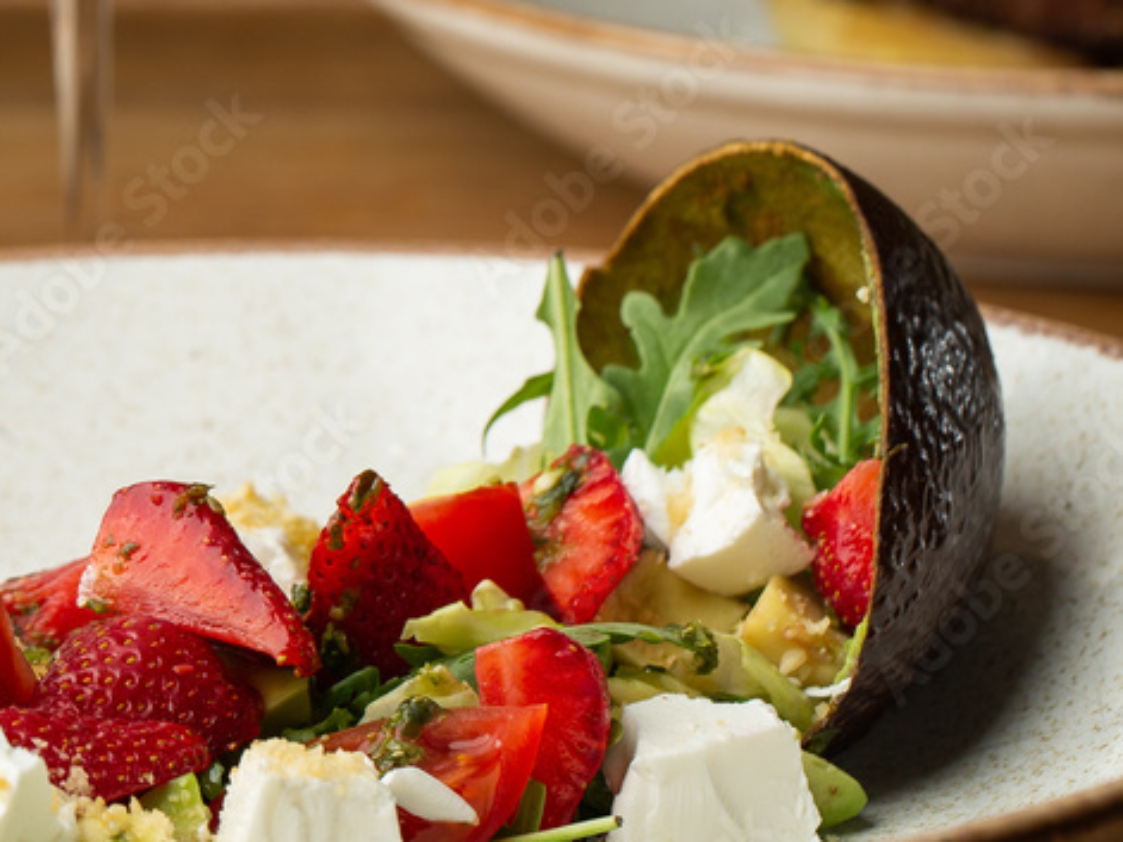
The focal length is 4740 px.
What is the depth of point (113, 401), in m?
0.786
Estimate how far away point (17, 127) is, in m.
1.101
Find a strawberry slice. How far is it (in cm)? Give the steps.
Pixel: (191, 573)
Edge pixels: (103, 516), (315, 654)
Size in pixels = √((315 − 103)² + (654 − 516)²) = 253 px
True size ≈ 3.4 cm
Distance from the camera = focal length × true size / size in pixels = 4740 × 3.4 / 253 = 63.7 cm
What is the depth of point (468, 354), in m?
0.795
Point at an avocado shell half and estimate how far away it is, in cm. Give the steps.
Pixel: (888, 337)
Edge pixels: (735, 146), (959, 599)
Size in pixels = √((959 − 735)² + (599 − 146)²) = 505 px
True size ≈ 7.2 cm
Distance from the camera = focal length × true size / size in pixels = 4740 × 7.2 / 505 = 67.6 cm
